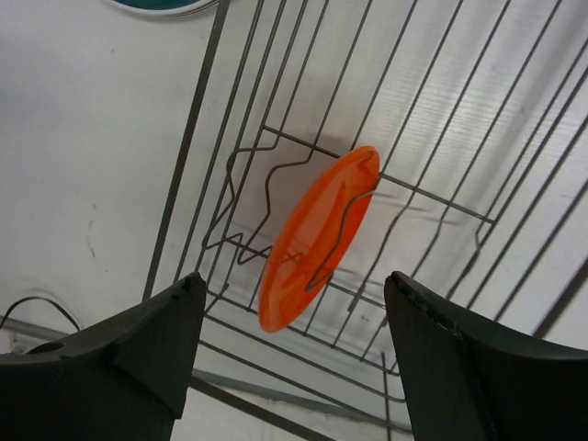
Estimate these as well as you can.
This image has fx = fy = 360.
Prompt: point x=249, y=384 further than 88 cm from cam
Write 1 for yes and 0 for no.
Response: 0

Prompt: Depth to point x=366, y=333, please.
Response: 35.8 cm

Prompt: Give the depth of point x=95, y=167 relative to the camera.
Response: 35.4 cm

Prompt: Depth to point x=449, y=193, please.
Response: 30.6 cm

Prompt: Find the distance between point x=148, y=265 and the camera.
Response: 37.8 cm

Prompt: Distance, point x=366, y=333 to point x=148, y=265?
Response: 23.4 cm

Prompt: Where along the depth axis is point x=329, y=151, counting from the camera?
Response: 31.1 cm

